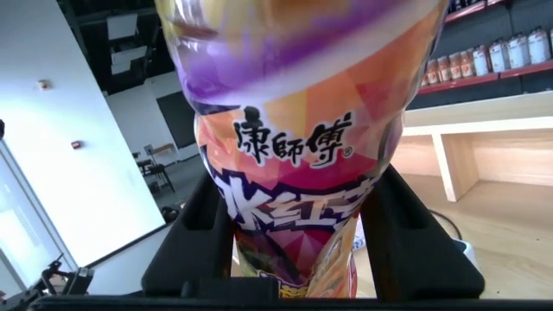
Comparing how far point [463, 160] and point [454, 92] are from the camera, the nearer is point [463, 160].
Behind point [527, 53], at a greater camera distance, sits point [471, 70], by 0.8 ft.
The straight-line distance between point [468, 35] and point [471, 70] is 0.8 ft.
